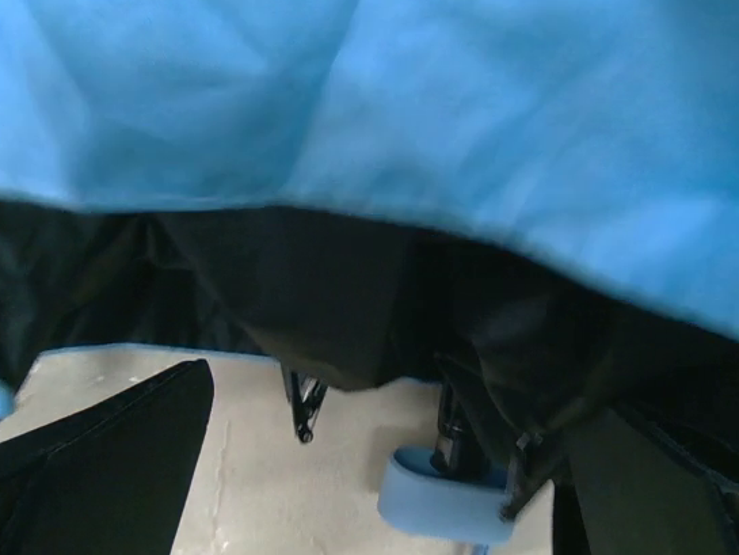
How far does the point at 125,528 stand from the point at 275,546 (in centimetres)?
13.2

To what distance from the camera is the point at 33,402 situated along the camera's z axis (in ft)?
0.709

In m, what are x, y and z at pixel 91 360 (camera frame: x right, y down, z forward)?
(-0.100, 0.030, 0.218)

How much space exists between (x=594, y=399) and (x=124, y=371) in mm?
171

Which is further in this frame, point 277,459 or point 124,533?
point 277,459

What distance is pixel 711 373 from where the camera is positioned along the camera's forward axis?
0.343ft

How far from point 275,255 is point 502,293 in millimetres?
48

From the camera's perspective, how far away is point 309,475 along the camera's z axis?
22.8cm

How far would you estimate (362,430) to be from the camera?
229 millimetres

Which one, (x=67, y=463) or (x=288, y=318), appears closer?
(x=67, y=463)

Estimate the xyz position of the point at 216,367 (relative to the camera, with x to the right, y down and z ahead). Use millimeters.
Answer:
(-57, 33, 223)

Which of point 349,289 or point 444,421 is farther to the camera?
point 444,421

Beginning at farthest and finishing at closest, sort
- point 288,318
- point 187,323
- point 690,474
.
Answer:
point 187,323
point 288,318
point 690,474

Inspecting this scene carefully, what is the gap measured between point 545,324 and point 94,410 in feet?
0.286

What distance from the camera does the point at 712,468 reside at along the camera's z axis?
3.08 inches

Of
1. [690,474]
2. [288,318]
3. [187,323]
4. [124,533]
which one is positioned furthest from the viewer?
[187,323]

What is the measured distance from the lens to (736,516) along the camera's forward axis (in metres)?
0.066

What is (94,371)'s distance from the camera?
21.8cm

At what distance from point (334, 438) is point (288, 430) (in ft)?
0.059

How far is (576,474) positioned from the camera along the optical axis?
0.421ft

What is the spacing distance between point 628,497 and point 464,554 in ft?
0.512

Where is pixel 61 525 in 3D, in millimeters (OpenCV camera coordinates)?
(-45, 37, 89)

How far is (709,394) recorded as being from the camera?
0.106 metres
